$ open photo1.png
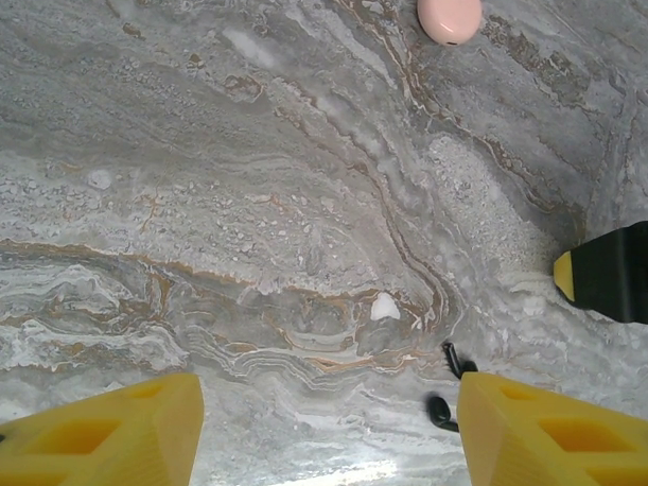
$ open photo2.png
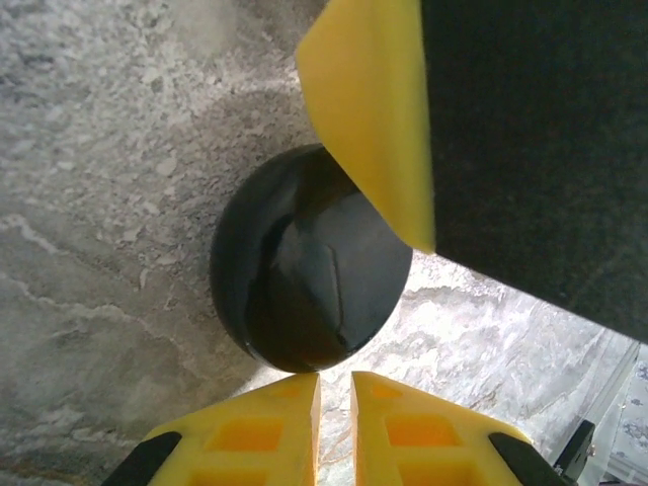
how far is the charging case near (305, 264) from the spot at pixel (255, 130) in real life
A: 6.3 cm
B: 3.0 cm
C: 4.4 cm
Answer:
B
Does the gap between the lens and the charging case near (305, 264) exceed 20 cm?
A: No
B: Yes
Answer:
A
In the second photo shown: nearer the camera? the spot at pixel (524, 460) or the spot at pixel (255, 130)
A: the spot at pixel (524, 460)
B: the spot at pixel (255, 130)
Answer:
A
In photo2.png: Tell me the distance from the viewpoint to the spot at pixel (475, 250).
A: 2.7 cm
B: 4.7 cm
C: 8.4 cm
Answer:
B
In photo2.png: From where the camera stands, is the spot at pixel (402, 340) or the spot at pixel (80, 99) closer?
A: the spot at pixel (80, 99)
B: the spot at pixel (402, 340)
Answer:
A
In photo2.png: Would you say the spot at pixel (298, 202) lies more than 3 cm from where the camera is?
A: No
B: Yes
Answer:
B
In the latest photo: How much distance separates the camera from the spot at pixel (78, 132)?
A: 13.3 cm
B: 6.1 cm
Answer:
B
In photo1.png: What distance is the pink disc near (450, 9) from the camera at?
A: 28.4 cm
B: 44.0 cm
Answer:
A
